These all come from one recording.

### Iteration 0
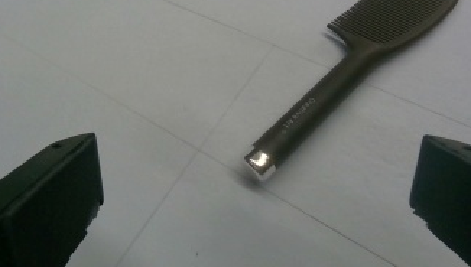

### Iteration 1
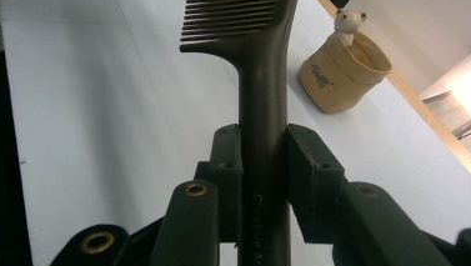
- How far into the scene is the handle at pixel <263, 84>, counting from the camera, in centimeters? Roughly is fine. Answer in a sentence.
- Seen from the camera, the handle at pixel <263, 84> lies at a depth of 9cm.
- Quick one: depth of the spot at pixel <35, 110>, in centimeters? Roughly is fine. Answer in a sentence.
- In this image, the depth of the spot at pixel <35, 110> is roughly 21cm.
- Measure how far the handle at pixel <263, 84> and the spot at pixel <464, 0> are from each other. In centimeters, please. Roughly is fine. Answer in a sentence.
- The direct distance between the handle at pixel <263, 84> and the spot at pixel <464, 0> works out to 189cm.
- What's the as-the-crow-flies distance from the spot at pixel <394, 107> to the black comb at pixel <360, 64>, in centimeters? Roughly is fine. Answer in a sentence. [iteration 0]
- The vector from the spot at pixel <394, 107> to the black comb at pixel <360, 64> has a length of 3cm.
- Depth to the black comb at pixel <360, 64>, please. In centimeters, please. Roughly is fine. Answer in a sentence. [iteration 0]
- The camera sees the black comb at pixel <360, 64> at a depth of 19cm.
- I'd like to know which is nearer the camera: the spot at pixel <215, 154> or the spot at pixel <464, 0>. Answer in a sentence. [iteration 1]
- Looking at the spot at pixel <215, 154> and the spot at pixel <464, 0>, what sits nearer the lens is the spot at pixel <215, 154>.
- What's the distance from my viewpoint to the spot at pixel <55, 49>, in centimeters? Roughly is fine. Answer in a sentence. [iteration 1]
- The spot at pixel <55, 49> sits 25cm from the camera.
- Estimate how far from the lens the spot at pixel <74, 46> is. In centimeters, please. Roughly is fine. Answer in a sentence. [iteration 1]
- From the look of it, the spot at pixel <74, 46> is 26cm from the camera.
